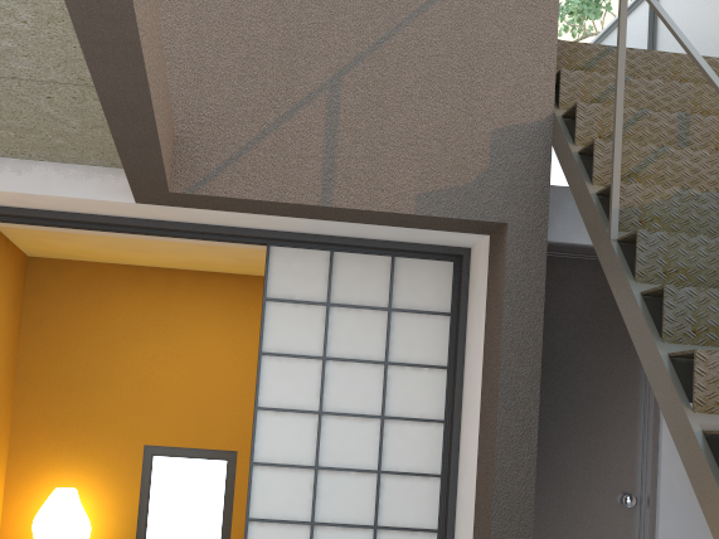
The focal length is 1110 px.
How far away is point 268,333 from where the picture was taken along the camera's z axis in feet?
17.4

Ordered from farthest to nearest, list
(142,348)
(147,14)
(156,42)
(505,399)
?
1. (142,348)
2. (505,399)
3. (156,42)
4. (147,14)

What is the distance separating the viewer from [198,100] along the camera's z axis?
4.60 meters

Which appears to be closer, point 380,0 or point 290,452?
point 380,0

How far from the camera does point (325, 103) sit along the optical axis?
467 centimetres

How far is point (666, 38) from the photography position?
6.69 metres

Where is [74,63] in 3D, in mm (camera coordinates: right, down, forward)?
(-875, -632, 3430)

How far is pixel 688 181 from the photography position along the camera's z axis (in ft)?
14.2

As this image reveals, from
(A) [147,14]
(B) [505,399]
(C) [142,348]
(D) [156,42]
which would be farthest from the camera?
(C) [142,348]

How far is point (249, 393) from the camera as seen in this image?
7908mm

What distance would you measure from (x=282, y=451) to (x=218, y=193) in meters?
1.36

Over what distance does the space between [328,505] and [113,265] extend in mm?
3331

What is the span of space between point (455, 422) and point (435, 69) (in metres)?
1.65

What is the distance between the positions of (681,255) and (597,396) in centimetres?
146

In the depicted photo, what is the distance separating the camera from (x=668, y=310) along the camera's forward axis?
137 inches

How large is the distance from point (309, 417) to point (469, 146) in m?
1.51

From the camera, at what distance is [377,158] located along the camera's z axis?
4.67 metres

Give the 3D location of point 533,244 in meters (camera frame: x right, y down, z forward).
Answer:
(0.73, -0.10, 4.70)

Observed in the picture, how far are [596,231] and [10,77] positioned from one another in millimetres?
2117

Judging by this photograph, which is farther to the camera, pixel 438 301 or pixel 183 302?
pixel 183 302

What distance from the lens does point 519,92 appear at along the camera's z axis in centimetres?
479

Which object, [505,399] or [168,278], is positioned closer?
[505,399]

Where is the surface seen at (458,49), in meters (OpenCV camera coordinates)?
(0.42, -0.94, 4.78)
